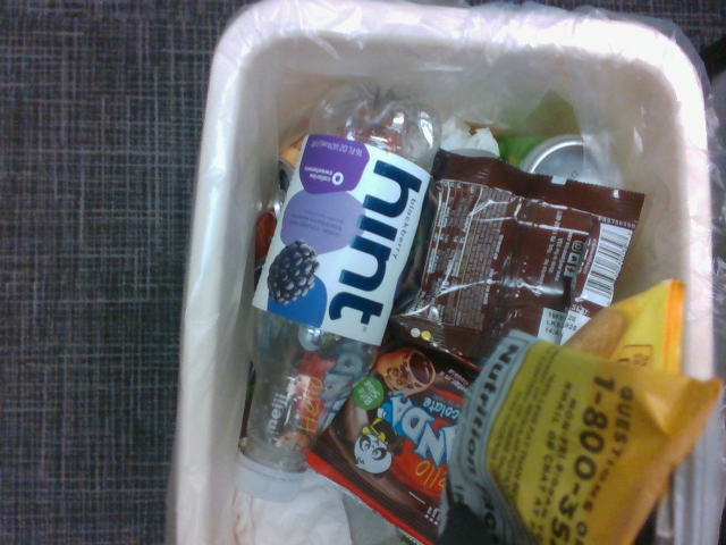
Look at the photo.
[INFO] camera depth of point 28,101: 46.3 cm.
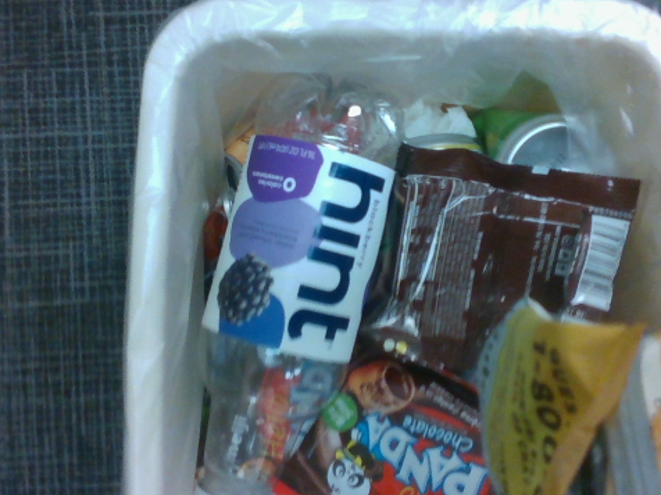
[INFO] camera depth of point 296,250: 32.8 cm.
